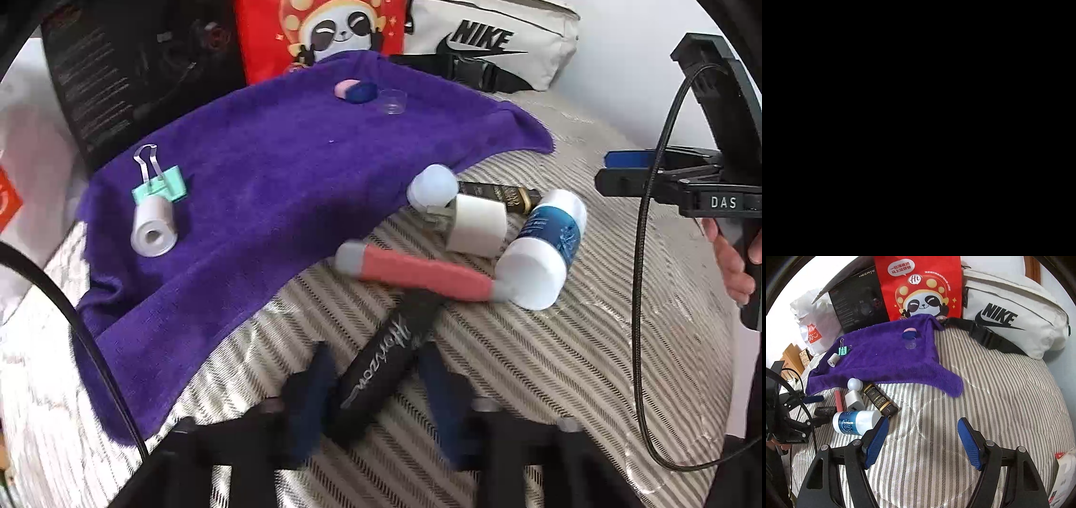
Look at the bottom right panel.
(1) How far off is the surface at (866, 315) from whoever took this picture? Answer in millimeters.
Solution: Maybe 318 mm.
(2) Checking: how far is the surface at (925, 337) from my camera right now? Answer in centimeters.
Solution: I'd say 27.8 cm.
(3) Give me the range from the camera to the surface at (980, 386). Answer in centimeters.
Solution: Looks like 18.1 cm.
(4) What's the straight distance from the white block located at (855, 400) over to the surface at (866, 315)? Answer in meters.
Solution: Best guess: 0.322 m.
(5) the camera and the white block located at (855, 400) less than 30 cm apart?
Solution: Yep
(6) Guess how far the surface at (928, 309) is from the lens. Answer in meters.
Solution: The camera is 0.290 m from the surface at (928, 309).
